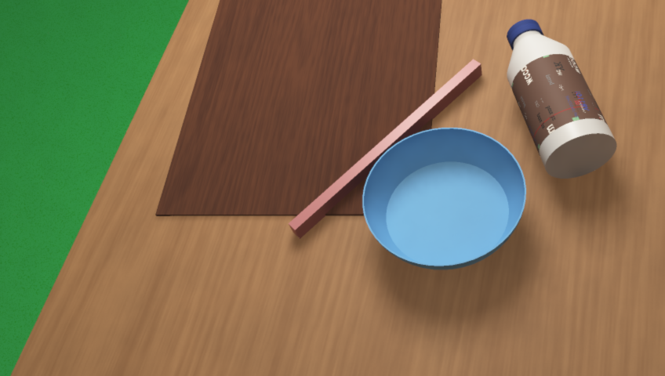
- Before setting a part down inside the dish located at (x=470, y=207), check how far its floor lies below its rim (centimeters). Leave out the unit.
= 3
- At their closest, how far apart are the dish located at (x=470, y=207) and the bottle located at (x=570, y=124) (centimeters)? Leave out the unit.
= 2
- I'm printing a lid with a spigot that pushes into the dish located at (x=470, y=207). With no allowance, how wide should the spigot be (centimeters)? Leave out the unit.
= 13
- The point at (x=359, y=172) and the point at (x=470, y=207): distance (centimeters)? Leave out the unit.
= 10
